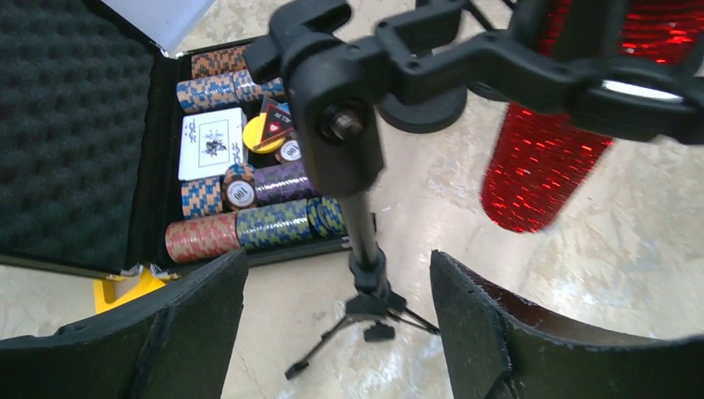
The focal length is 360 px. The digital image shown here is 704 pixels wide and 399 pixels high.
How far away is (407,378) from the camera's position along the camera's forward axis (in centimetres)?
30.1

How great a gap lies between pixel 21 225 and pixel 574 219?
47.4 centimetres

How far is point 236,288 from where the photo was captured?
139 millimetres

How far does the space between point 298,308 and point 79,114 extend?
0.917ft

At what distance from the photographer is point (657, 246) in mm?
331

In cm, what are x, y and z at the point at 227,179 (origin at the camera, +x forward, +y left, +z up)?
(35.5, 13.0, 2.3)

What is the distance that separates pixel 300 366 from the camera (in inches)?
12.05

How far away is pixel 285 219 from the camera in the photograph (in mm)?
326

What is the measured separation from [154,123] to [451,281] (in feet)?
1.31

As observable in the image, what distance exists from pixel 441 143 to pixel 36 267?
380 millimetres

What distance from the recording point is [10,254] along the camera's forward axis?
0.25m

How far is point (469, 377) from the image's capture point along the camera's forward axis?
0.341 ft

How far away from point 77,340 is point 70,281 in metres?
0.40

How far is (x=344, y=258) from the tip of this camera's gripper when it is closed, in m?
0.20

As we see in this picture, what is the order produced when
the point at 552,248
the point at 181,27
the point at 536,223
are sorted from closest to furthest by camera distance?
the point at 536,223 → the point at 552,248 → the point at 181,27

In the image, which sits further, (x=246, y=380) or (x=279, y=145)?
(x=279, y=145)

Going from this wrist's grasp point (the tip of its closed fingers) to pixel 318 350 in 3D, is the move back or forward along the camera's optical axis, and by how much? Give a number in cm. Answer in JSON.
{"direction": "forward", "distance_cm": 16.6}

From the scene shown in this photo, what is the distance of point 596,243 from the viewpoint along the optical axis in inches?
13.29

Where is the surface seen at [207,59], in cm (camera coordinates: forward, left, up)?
(43.3, 18.4, 17.5)

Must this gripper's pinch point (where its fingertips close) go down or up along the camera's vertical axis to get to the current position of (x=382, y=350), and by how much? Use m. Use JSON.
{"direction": "down", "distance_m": 0.106}

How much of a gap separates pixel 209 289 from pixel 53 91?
337mm

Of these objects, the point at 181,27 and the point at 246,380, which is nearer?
the point at 246,380

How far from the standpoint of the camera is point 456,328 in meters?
0.12

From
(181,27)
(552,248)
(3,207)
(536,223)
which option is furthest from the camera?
(181,27)

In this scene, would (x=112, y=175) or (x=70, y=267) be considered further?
(x=112, y=175)

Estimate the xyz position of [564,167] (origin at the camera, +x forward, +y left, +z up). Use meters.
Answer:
(0.139, -0.081, 0.014)

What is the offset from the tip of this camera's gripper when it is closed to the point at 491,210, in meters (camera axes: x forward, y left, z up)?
(0.024, -0.073, 0.020)
